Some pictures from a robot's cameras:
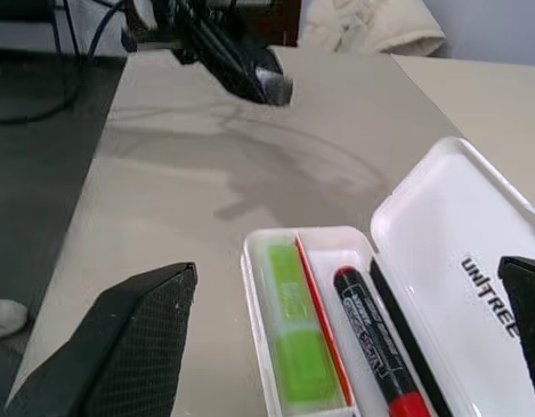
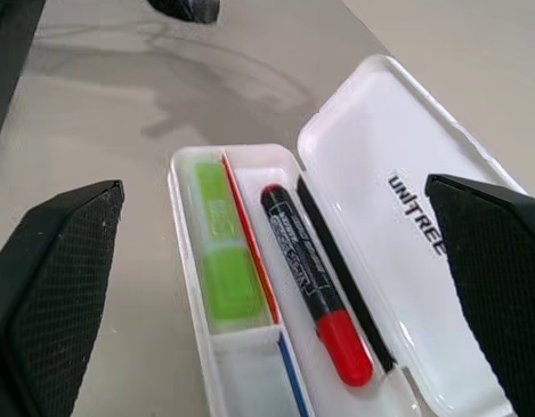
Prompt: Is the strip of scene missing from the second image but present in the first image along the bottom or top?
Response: top

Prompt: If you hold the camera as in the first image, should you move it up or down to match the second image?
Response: down

